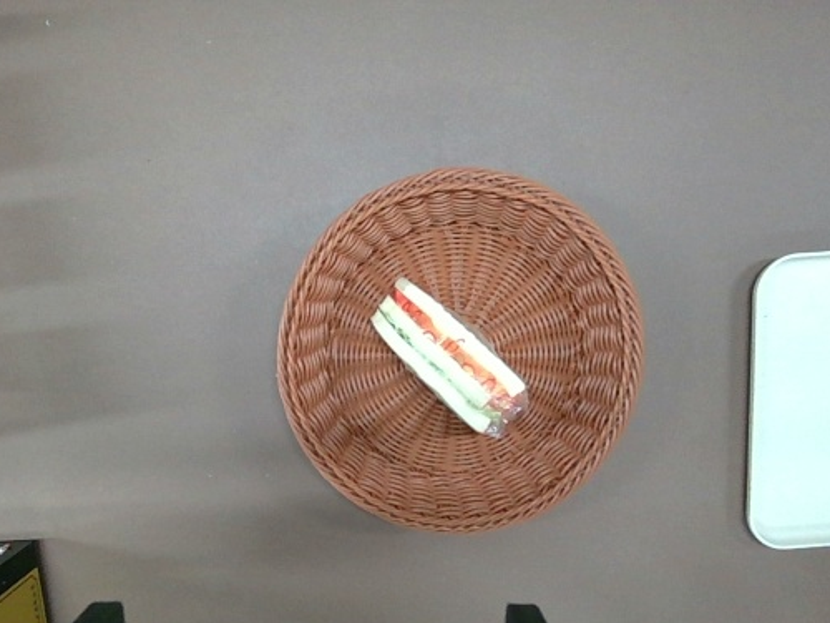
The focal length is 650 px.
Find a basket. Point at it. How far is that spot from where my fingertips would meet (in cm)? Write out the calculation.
Where the fingertips would meet: at (320, 613), depth ≈ 16.3 cm
Basket: at (490, 241), depth ≈ 53.9 cm
Ahead = object depth - fingertip depth = 53.9 - 16.3 = 37.6 cm
Right of the fingertips ≈ 11.5 cm
Down from the fingertips ≈ -19.1 cm
Total distance = sqrt(ahead^2 + right^2 + down^2) = sqrt(37.6^2 + 11.5^2 + (-19.1)^2) = 43.7 cm
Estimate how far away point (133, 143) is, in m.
0.55
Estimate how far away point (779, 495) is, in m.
0.59
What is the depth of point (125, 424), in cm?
58.7
